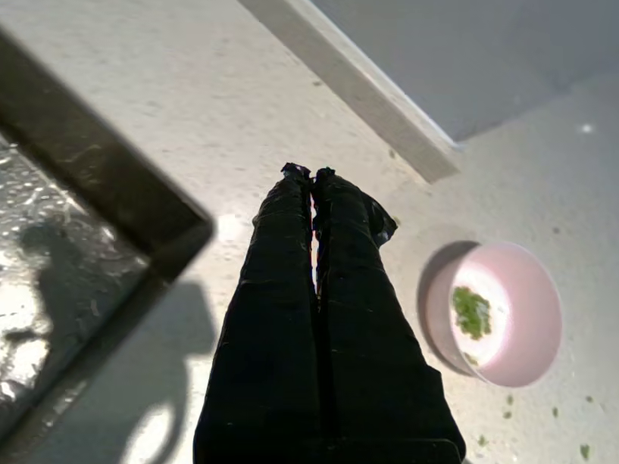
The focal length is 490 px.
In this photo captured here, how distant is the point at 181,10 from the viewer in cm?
40.0

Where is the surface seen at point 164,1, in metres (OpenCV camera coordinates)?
(-0.120, -0.191, 0.396)

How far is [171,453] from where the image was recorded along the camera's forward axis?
331 mm

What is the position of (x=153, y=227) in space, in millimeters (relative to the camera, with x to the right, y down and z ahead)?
(-149, -4, 457)

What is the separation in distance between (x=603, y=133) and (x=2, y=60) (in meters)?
0.635

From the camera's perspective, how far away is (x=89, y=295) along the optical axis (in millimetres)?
509

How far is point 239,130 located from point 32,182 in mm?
263

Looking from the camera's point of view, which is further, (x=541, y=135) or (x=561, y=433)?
(x=541, y=135)

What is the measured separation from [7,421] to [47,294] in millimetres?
129

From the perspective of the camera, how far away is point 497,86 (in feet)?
1.220

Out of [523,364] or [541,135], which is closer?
[523,364]

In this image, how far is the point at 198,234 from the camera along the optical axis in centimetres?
39.2

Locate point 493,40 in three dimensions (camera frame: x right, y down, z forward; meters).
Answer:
(0.123, -0.129, 0.345)

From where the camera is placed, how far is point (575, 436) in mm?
495

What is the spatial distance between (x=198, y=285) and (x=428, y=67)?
242 millimetres

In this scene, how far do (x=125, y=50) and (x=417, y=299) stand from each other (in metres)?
0.320

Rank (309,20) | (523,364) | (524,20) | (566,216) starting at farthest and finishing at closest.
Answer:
(566,216) → (523,364) → (309,20) → (524,20)

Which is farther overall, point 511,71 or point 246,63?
point 246,63

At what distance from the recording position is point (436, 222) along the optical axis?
47.4cm

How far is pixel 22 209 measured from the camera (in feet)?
1.627

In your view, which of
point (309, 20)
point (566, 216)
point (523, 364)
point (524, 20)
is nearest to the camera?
point (524, 20)

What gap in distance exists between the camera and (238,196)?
1.281ft

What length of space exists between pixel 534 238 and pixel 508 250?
94mm
